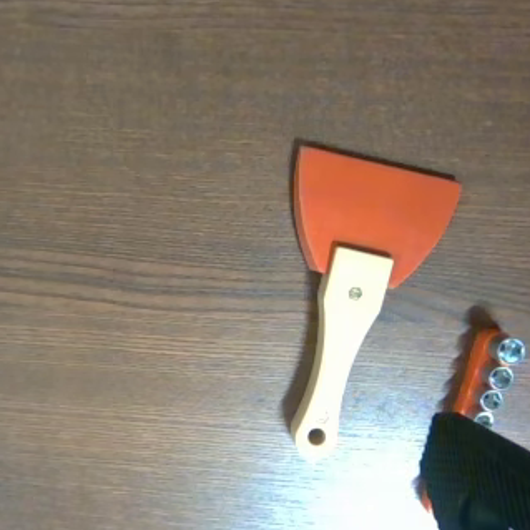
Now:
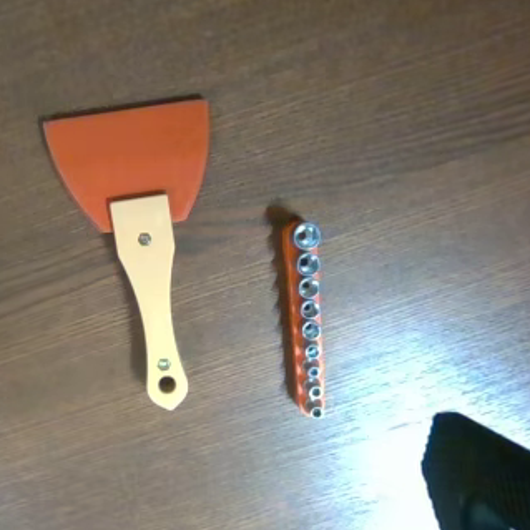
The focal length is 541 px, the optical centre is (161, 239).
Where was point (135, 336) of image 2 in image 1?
[298, 377]
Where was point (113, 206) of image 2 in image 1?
[339, 251]
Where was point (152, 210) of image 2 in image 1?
[373, 268]
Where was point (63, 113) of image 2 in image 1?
[320, 144]
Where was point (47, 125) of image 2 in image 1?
[304, 149]
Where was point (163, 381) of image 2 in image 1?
[314, 432]
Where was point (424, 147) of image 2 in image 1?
out of view
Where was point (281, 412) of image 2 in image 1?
[404, 503]
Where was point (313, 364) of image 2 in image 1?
hidden
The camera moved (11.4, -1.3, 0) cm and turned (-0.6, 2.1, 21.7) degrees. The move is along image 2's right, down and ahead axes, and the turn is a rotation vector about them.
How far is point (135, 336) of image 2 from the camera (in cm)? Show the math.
Same point in image 1: (298, 377)
Lens distortion: small
Without the rotation = (298, 377) rotated by (0.6, -2.1, -21.7) degrees = (317, 314)
Disparity in x = 317 - 135 = 182 px
Pixels from centre = 317 - 161 = 156 px
Depth = (focal length * move right - pixels from centre * move ahead) / disparity = (541 * 11.4 - 156 * 0) / 182 = (6167.4 - 0) / 182 = 6167.4 / 182 = 33.9 cm
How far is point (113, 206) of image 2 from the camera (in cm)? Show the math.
Same point in image 1: (339, 251)
Lens distortion: small
Without the rotation = (339, 251) rotated by (0.6, -2.1, -21.7) degrees = (309, 183)
Disparity in x = 309 - 113 = 196 px
Pixels from centre = 309 - 161 = 148 px
Depth = (focal length * move right - pixels from centre * move ahead) / disparity = (541 * 11.4 - 148 * 0) / 196 = (6167.4 - 0) / 196 = 6167.4 / 196 = 31.5 cm
